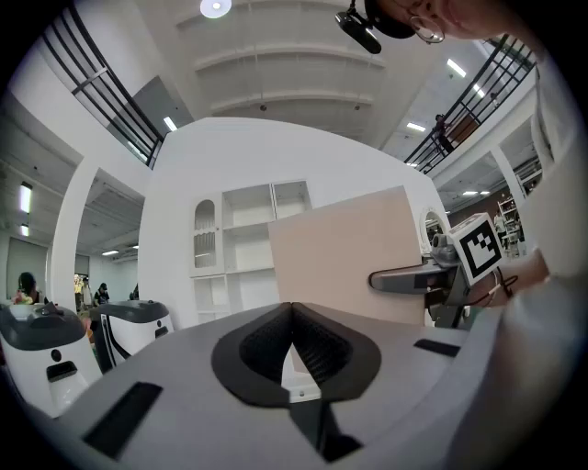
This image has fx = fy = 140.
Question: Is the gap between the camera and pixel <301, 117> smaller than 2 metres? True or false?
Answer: false

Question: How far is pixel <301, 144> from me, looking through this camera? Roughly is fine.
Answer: 1.4 metres

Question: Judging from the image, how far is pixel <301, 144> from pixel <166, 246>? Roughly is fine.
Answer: 1.8 metres

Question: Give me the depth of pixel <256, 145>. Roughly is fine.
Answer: 1.4 metres

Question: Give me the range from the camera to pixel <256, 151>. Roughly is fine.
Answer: 1.4 metres

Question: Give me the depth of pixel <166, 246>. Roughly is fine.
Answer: 1.1 metres

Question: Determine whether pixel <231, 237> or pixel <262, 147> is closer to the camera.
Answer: pixel <231, 237>

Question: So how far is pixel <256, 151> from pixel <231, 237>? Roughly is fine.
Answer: 1.0 metres

